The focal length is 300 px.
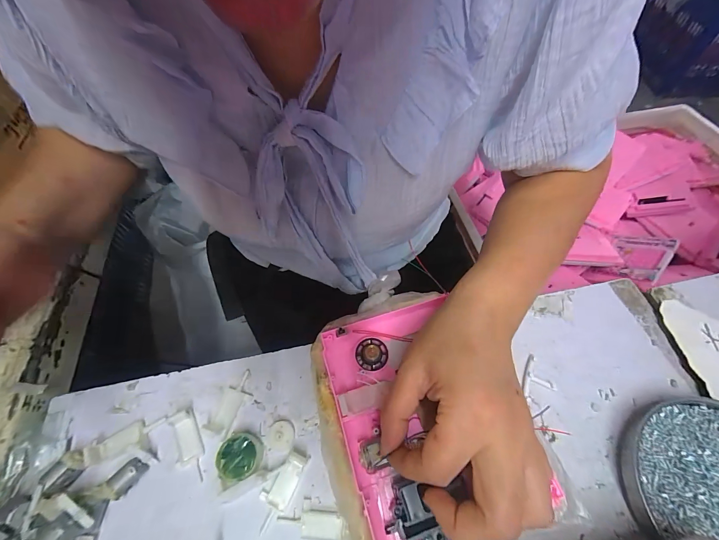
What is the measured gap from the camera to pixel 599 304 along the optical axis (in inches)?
12.81

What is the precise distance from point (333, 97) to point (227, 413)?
0.276 meters

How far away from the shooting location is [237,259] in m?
0.427

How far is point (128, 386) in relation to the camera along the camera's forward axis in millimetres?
287

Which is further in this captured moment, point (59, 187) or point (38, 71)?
point (59, 187)

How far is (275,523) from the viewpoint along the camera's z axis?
9.25 inches

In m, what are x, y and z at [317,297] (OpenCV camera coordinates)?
(-0.064, 0.042, 0.463)

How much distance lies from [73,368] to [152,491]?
180mm

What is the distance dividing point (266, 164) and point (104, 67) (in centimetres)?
11.5

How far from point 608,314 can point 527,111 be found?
0.785 ft

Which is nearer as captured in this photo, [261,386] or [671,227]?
[261,386]

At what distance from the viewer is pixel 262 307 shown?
0.436m

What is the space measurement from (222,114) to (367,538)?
295 millimetres

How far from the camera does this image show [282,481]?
0.245 metres

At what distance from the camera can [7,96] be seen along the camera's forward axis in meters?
0.426

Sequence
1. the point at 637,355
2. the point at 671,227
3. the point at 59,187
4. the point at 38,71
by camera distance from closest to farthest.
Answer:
the point at 38,71 → the point at 59,187 → the point at 637,355 → the point at 671,227

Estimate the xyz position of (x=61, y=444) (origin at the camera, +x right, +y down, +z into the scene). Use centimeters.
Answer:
(-25.8, 15.1, 26.2)

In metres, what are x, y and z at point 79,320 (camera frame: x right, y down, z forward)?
(-0.323, 0.058, 0.350)

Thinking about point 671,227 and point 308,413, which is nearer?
point 308,413

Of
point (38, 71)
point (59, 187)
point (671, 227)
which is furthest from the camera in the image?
point (671, 227)

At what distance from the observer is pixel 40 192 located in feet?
0.824

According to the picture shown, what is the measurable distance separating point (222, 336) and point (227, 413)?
1.833ft

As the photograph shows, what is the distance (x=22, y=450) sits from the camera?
0.255 m
